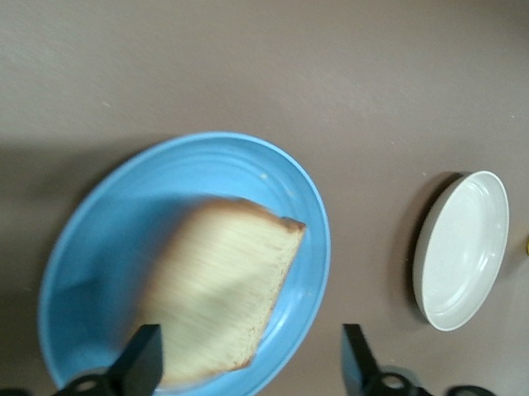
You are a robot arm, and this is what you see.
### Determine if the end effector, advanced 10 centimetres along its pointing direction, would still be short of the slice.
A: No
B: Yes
A: No

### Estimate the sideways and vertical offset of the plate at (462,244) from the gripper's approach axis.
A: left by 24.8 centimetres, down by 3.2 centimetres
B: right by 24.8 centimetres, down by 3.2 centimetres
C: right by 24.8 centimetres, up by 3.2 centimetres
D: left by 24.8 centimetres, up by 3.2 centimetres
B: right by 24.8 centimetres, down by 3.2 centimetres

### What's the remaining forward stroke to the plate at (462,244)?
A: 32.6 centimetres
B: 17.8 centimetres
A: 32.6 centimetres

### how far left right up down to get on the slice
left by 2.0 centimetres, up by 1.7 centimetres

